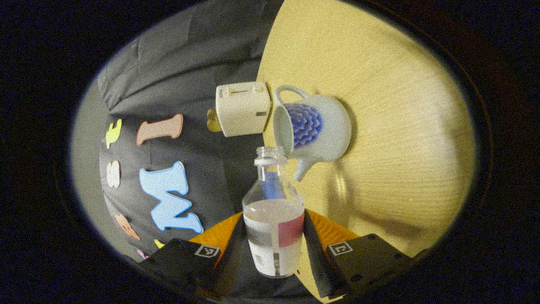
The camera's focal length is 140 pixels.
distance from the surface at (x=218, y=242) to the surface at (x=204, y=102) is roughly 27.6 in
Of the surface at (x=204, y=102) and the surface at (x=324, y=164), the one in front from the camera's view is the surface at (x=324, y=164).
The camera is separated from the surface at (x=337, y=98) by 5.8 in.
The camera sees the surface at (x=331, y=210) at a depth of 8.0 in.
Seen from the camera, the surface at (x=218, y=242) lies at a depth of 2.9 in.
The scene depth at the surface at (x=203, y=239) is 3.0 in.
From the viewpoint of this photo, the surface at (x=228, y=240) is 3.2 in away.
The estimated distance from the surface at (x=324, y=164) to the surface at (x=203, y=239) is 8.1 in.
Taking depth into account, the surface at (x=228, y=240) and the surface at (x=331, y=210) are 7.5 in apart.
